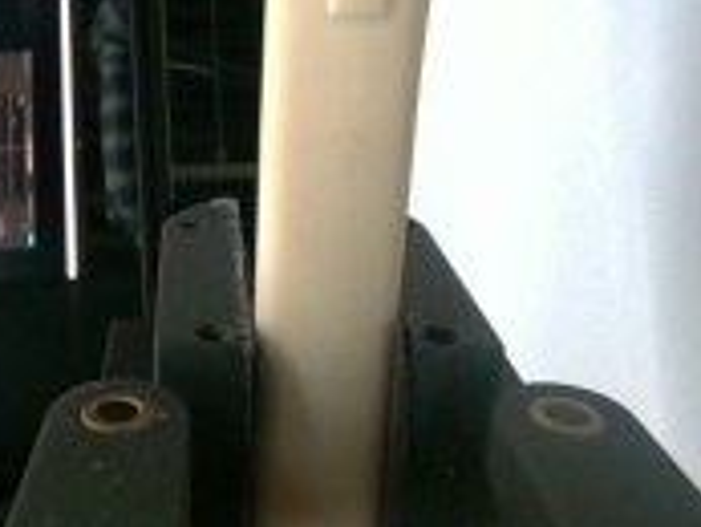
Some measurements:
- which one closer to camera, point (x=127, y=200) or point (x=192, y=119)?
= point (x=127, y=200)
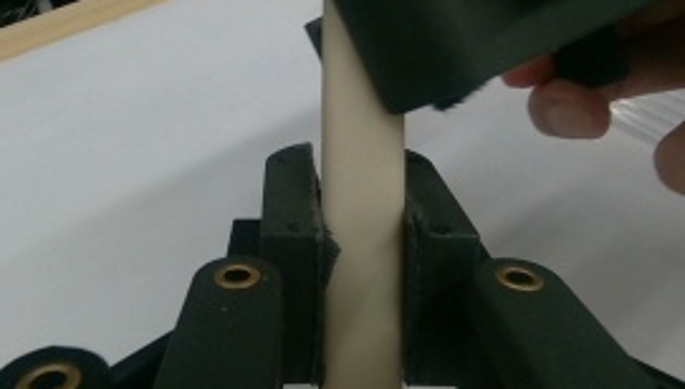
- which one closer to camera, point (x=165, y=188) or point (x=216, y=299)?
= point (x=216, y=299)
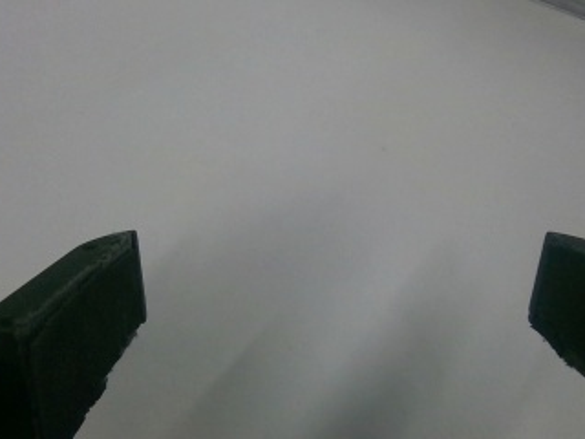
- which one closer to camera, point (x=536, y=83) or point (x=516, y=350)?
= point (x=516, y=350)
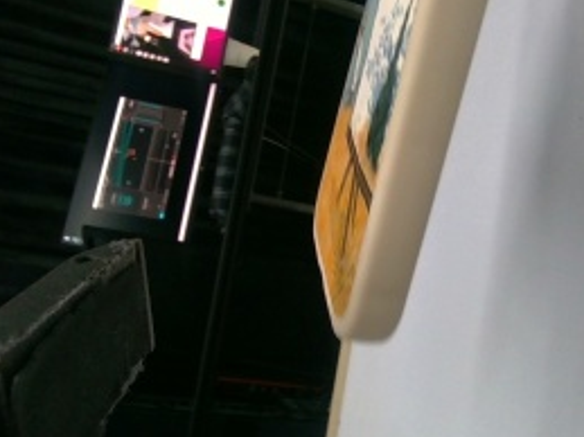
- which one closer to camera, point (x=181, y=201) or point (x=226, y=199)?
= point (x=226, y=199)
